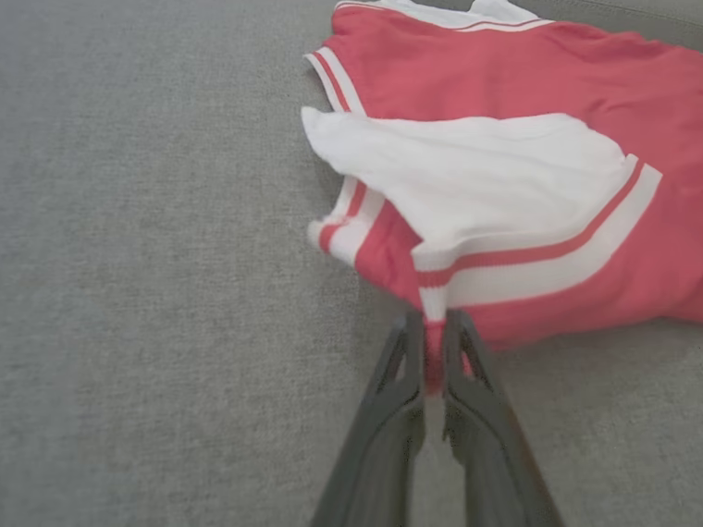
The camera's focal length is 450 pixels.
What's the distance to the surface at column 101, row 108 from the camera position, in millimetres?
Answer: 207
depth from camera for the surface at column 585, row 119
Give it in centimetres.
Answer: 22.6
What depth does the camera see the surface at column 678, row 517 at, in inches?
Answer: 4.7
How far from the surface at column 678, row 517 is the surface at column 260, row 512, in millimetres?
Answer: 124
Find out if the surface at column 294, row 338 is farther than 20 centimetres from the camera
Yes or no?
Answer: no
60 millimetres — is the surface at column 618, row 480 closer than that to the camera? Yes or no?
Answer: no
